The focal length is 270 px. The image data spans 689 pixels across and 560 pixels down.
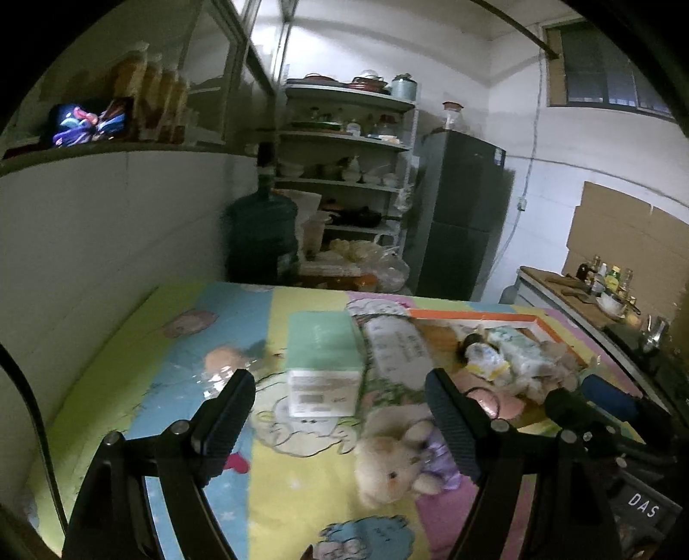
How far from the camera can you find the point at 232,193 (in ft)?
2.980

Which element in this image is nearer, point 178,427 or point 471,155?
point 178,427

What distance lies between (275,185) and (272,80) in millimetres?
859

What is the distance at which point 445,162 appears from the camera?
5.201 ft

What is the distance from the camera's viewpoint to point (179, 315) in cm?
34.5

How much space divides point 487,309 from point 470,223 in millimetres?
1640

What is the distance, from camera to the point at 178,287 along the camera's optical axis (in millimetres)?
418

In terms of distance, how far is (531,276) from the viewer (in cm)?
104.7

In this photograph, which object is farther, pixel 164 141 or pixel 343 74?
pixel 343 74

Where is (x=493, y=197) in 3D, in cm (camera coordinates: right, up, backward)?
(119.8, 81.7, -173.5)

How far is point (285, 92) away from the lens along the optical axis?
4.941ft

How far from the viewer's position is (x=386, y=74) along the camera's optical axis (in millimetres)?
1655

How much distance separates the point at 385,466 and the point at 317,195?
1.267 m

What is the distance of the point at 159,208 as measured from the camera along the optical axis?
40.7 cm

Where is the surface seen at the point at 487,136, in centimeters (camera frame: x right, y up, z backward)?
(142.8, 161.3, -195.3)

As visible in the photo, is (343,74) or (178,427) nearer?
(178,427)

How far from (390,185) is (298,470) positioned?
198.7 cm

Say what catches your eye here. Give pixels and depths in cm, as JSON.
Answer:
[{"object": "purple dress", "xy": [443, 459], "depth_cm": 16.8}, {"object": "white wrapped pack", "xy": [396, 349], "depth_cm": 24.8}]
